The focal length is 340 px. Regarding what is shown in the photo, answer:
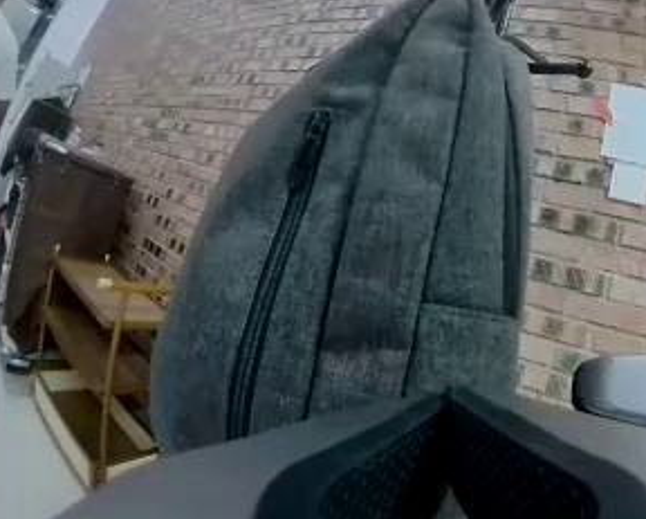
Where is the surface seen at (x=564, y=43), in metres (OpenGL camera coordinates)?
(0.586, 0.569, -0.617)

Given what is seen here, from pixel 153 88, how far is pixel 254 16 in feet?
2.470

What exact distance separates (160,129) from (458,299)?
1.857m

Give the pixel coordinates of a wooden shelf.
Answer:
(90, 331)

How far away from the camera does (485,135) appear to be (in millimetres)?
129

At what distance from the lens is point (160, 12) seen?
2114mm

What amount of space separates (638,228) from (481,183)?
676mm

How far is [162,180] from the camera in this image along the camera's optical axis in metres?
1.517

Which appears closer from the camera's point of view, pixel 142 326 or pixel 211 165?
pixel 142 326

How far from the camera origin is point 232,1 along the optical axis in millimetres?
1558

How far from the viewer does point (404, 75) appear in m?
0.150

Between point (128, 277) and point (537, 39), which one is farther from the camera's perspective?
point (128, 277)

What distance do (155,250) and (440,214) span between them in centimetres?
152.1

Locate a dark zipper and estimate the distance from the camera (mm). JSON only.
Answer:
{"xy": [277, 263], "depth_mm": 159}

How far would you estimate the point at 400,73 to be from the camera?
15.2cm

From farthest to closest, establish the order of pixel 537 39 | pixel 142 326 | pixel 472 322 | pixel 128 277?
pixel 128 277
pixel 142 326
pixel 537 39
pixel 472 322

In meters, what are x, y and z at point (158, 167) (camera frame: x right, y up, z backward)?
(-0.776, 0.403, -1.568)

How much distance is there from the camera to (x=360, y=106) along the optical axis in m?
0.162

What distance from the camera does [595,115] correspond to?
56.2 centimetres

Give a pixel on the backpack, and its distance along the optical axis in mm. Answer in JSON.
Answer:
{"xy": [373, 221], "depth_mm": 136}
